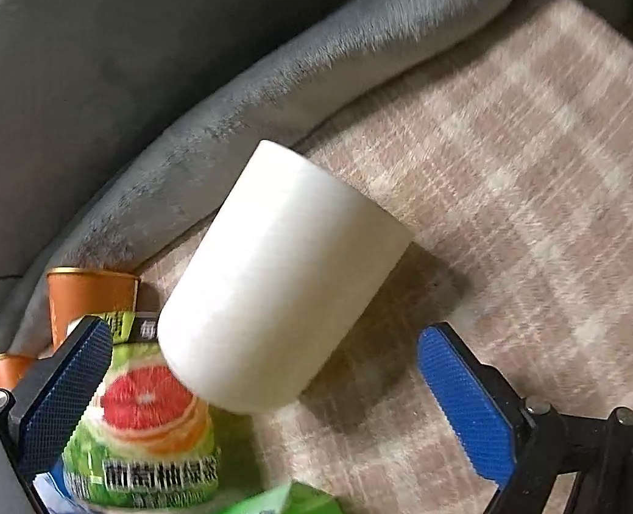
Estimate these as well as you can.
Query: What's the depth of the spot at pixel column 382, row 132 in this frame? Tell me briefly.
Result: Roughly 19.1 cm from the viewpoint.
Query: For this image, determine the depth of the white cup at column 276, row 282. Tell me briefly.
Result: Estimated at 12.3 cm.
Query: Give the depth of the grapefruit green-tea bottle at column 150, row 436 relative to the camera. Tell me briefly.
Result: 13.7 cm from the camera.
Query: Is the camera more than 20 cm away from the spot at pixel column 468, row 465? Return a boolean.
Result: False
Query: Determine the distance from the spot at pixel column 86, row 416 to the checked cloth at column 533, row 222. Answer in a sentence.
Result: It's about 21.1 cm.
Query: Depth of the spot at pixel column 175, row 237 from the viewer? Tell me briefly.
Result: About 24.6 cm.
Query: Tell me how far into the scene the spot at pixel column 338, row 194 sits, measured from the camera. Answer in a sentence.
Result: It's about 11.7 cm away.
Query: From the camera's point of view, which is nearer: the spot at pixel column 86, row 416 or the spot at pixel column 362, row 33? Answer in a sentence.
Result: The spot at pixel column 86, row 416 is nearer.
